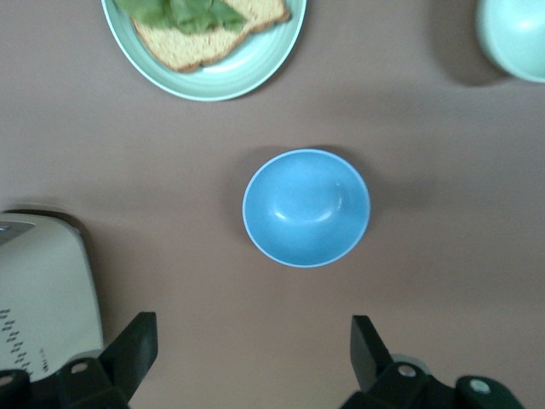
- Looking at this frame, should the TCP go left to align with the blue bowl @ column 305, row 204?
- no
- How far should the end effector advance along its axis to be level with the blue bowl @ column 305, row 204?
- 23.4 centimeters
